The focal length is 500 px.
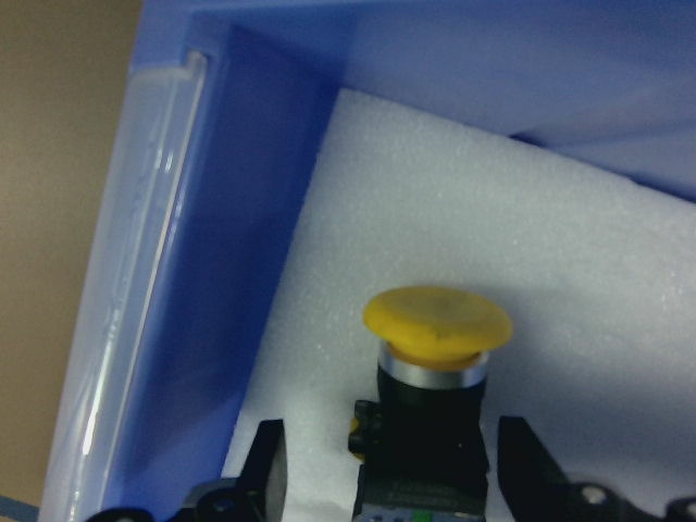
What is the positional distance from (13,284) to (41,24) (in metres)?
0.091

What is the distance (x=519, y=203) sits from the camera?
5.92 inches

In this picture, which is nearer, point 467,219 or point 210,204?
point 210,204

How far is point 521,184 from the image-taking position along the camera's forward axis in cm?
15.0

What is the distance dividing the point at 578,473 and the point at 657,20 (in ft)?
0.465

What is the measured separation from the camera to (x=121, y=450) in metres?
0.130

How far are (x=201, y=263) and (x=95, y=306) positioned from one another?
3.0 centimetres

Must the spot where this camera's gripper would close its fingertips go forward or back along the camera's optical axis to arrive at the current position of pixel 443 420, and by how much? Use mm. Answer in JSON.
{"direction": "back", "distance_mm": 23}

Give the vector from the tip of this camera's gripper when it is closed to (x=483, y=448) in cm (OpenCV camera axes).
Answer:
(2.4, -0.7, -2.2)

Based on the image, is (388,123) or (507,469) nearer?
(507,469)

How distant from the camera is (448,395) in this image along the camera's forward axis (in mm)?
135

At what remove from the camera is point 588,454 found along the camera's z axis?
0.533ft

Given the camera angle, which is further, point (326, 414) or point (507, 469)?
point (326, 414)

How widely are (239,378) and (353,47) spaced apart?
10.6 cm

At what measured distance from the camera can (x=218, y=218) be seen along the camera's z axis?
0.420 feet

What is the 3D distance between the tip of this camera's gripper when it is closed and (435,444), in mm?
27

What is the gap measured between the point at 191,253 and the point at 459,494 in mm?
93

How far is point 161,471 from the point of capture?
14.4 centimetres

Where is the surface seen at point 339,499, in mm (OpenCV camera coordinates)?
(-4, 80, 168)

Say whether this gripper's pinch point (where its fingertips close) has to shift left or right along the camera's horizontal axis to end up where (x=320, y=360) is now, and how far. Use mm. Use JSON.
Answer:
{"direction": "left", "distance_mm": 22}

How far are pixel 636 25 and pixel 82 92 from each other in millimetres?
167

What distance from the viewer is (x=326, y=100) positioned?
14.7cm

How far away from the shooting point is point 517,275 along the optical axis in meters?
0.154

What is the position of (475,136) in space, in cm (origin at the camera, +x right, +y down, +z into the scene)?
(3.6, -3.7, 14.8)

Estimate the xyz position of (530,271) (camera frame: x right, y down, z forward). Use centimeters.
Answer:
(5.4, 0.3, 15.3)
